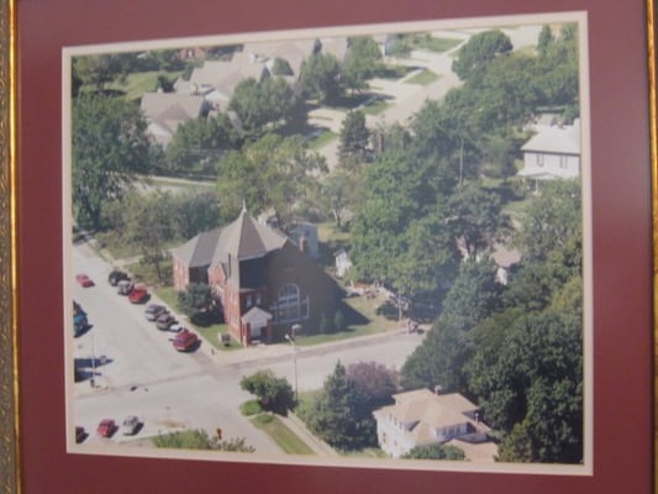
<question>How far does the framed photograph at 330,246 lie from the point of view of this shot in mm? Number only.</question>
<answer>812</answer>
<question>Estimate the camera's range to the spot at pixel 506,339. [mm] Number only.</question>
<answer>787</answer>
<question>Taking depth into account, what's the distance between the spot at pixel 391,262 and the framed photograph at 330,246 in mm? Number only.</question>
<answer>62</answer>
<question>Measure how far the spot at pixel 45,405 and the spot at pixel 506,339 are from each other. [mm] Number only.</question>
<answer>467</answer>
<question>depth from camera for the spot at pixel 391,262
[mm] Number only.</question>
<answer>802</answer>
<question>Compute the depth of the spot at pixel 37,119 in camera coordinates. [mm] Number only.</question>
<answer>843</answer>
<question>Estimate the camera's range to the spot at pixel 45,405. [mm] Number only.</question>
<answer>844</answer>
